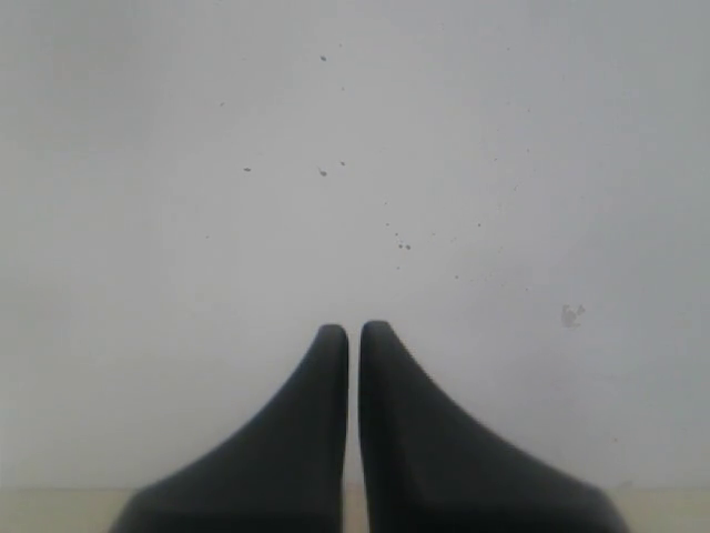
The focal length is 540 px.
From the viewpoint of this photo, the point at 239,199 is 66.1 cm away.
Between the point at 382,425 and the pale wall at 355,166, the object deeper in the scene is the pale wall at 355,166.
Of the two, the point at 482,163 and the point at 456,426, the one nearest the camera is the point at 456,426.
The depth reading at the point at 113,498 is 70.4 cm.
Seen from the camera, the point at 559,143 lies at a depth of 64.9 cm.
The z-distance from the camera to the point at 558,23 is 62.5 cm.
